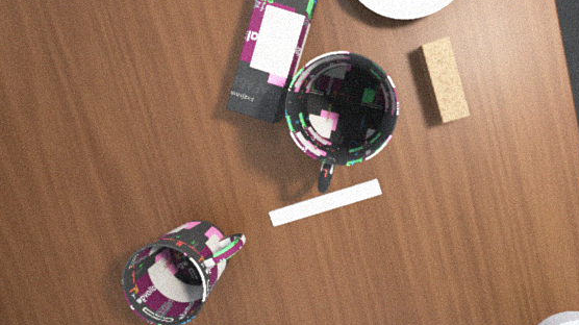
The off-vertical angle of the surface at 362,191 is 89 deg.
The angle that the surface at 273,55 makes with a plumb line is 90 deg.
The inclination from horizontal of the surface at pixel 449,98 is 0 deg.
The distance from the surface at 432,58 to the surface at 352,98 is 86 mm.
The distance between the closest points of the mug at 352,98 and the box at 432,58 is 42 mm.
